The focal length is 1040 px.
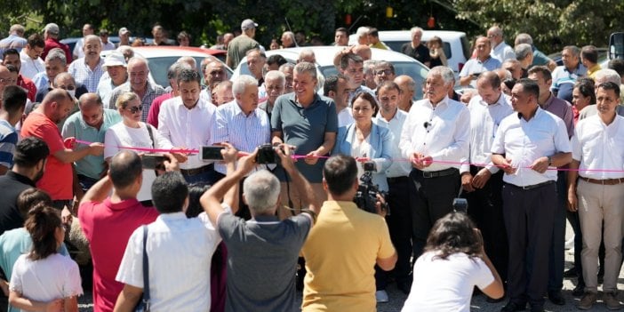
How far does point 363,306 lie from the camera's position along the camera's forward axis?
6340 mm

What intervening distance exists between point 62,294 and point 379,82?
5.87 m

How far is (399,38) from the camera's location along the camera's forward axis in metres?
21.2

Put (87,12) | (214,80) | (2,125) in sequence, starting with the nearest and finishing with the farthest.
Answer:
(2,125) < (214,80) < (87,12)

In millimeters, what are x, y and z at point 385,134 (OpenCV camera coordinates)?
(670, -195, 9469)

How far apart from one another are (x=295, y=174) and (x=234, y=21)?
18186 millimetres

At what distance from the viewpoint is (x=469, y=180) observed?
31.0 feet

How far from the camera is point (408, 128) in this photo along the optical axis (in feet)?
31.5

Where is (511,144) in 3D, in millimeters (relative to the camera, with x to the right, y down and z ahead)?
(1747, -101, 9070)

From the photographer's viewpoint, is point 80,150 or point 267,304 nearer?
point 267,304

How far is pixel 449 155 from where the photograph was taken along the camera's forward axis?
936 cm

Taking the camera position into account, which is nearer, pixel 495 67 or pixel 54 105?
pixel 54 105

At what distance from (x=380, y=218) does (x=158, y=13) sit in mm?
19090

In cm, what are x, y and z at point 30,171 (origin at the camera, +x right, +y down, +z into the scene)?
(-203, 11, 748)

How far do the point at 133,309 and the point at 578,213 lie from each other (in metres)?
5.12

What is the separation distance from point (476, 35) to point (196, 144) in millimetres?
19076

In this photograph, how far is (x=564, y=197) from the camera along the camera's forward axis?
31.7 ft

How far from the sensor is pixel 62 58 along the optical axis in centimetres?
1262

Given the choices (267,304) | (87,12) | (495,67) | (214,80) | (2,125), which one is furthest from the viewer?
(87,12)

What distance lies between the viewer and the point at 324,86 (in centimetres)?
1019

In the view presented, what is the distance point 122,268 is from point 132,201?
20.6 inches

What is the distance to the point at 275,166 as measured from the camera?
30.3 ft

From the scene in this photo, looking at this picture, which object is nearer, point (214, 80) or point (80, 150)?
point (80, 150)
